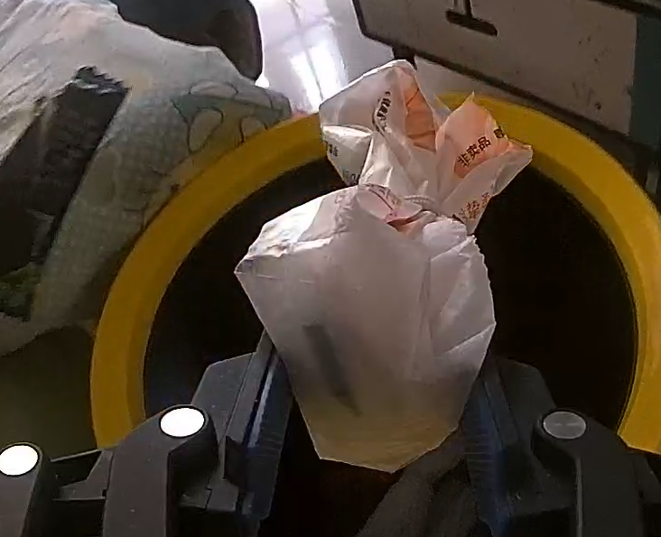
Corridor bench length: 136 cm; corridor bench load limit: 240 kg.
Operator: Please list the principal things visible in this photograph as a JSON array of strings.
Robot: ["tied white plastic bag", "round container with a yellow rim", "black gripper jaws", "pale patterned material", "shiny floor"]
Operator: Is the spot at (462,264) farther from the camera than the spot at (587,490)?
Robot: Yes.
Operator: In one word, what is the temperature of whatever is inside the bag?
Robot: Unknown
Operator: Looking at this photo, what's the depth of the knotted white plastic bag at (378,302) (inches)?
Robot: 3.7 inches.
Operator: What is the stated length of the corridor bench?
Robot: The stated length of the corridor bench is 136 cm.
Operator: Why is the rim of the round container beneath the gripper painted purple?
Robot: The rim of the round container is yellow, not purple.
